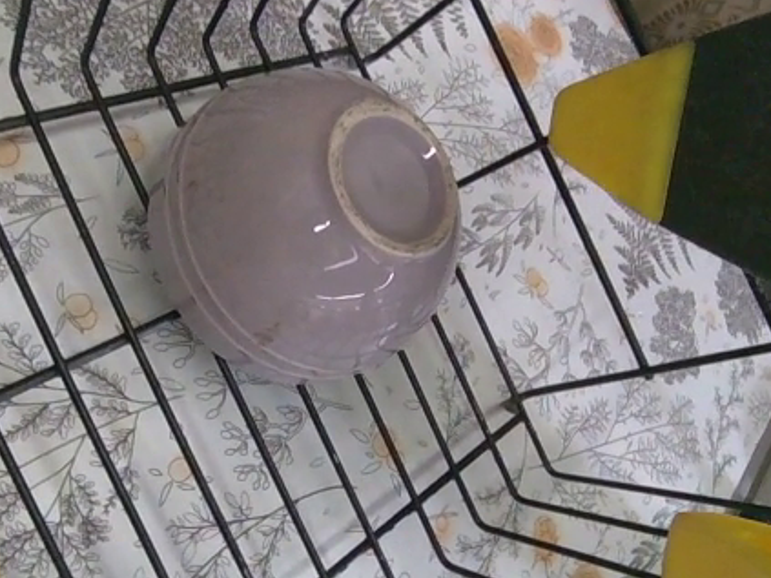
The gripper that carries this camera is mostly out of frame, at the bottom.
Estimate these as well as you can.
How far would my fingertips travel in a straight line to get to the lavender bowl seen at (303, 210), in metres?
0.129
